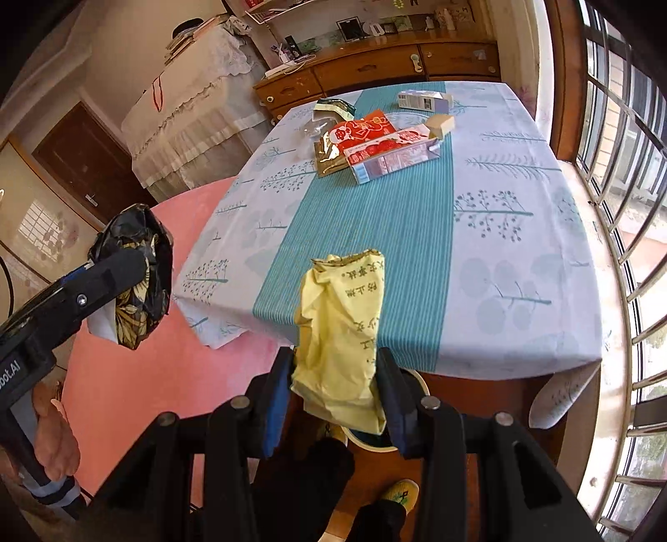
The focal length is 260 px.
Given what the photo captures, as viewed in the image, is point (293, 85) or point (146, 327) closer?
point (146, 327)

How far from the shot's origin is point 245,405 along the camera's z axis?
77 millimetres

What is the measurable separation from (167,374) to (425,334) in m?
0.616

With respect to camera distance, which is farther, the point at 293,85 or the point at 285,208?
the point at 293,85

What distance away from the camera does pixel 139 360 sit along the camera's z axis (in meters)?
0.595

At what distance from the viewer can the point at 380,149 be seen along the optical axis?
31.7 centimetres

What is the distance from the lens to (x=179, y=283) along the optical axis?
42.6cm

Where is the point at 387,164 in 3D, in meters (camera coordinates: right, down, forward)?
(0.075, -0.174, 0.328)

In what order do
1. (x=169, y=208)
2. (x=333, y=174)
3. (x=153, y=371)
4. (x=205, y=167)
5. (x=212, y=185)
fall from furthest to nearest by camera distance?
(x=205, y=167) → (x=169, y=208) → (x=212, y=185) → (x=153, y=371) → (x=333, y=174)

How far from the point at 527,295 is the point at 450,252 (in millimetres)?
97

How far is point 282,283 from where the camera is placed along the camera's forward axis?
322 millimetres

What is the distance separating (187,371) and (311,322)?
0.551 meters

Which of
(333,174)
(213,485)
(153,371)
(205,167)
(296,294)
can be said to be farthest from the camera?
(205,167)

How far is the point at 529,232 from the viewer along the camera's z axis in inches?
8.84

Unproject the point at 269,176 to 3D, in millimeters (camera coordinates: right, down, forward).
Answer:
(-132, -223, 470)

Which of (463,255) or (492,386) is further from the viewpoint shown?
(492,386)

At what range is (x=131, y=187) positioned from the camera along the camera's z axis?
204.9 cm

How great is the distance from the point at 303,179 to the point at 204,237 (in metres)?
0.230

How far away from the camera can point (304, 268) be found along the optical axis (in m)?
0.319

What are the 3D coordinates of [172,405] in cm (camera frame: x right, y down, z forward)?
(-38.7, 28.3, 47.2)

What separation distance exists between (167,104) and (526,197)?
196.4 centimetres

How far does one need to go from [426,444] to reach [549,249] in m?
0.270

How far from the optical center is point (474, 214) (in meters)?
0.263
